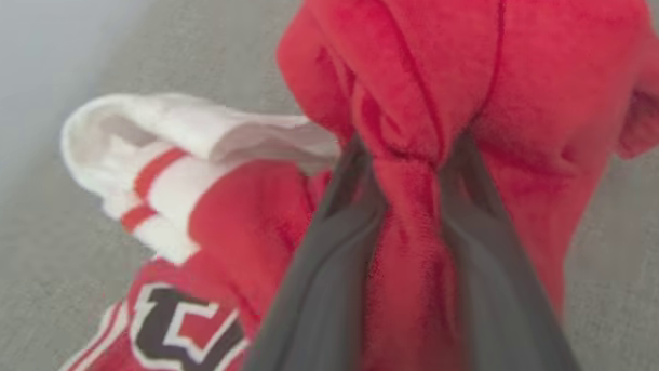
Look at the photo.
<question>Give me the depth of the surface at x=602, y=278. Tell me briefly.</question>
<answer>Maybe 18.9 cm.</answer>
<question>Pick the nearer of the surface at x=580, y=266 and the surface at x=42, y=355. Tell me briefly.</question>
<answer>Should be the surface at x=580, y=266.</answer>
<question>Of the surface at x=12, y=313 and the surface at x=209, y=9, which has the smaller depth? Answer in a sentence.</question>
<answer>It's the surface at x=12, y=313.</answer>
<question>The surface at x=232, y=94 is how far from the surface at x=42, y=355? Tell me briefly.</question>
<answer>Approximately 14.2 cm.</answer>
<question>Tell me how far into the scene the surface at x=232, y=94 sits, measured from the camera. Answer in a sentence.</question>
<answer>I'd estimate 28.5 cm.</answer>
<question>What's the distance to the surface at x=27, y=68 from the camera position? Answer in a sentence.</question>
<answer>It's roughly 46.0 cm from the lens.</answer>
